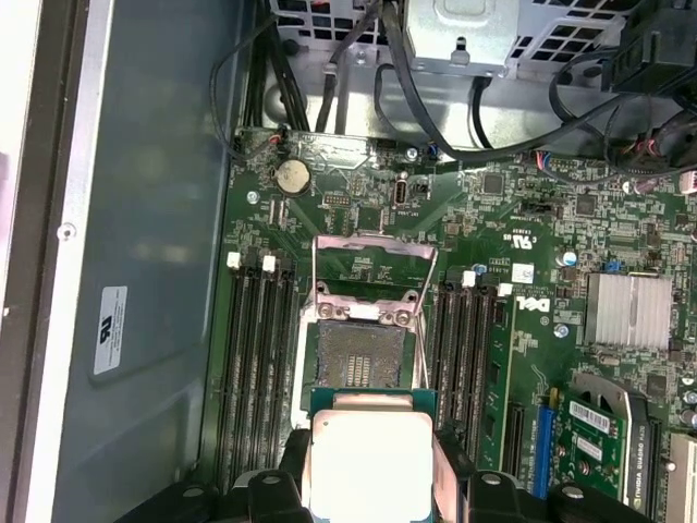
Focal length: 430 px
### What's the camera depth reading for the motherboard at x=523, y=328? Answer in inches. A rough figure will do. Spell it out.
Ten inches.

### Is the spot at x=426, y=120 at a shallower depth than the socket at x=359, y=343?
Yes.

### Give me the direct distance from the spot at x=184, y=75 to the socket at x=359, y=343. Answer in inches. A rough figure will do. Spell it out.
Seven inches.

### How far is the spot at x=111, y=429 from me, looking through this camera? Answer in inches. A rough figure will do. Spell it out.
Six inches.

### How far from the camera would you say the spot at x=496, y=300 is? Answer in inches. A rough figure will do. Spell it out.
Ten inches.

